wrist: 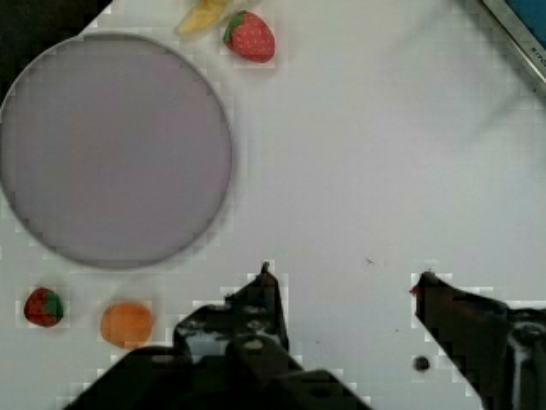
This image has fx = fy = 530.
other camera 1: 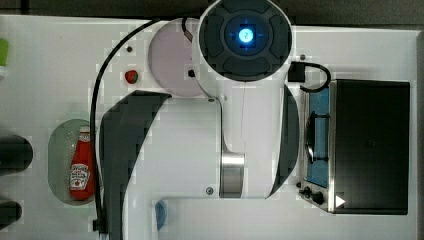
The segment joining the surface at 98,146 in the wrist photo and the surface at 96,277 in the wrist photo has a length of 13.9 centimeters.
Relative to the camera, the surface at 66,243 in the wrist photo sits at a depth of 53.8 centimeters.
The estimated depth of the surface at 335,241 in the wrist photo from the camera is 56.3 centimeters.
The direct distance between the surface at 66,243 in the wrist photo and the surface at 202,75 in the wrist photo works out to 22.5 centimeters.
